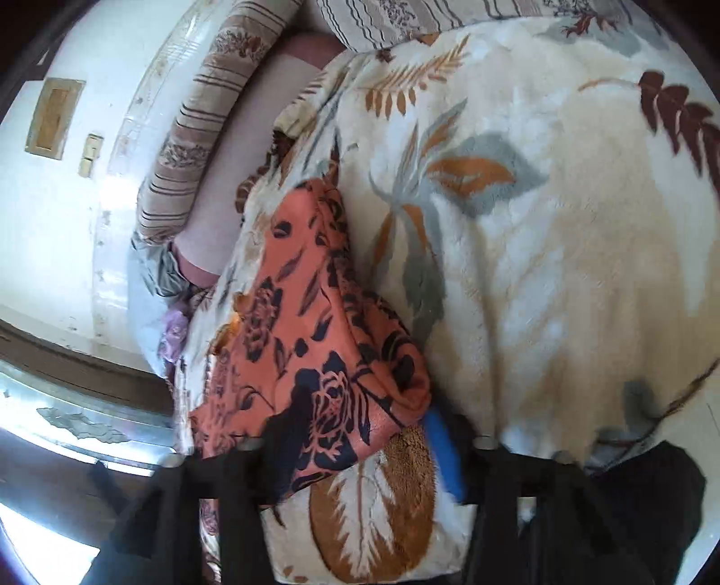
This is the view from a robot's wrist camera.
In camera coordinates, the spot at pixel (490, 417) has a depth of 8.7 centimeters.
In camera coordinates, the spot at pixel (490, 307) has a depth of 9.9 centimeters.
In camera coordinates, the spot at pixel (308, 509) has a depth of 14.5 centimeters.
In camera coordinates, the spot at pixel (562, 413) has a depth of 6.8 centimeters.
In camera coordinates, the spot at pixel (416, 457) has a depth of 10.5 centimeters.
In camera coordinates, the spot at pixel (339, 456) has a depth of 10.9 centimeters.
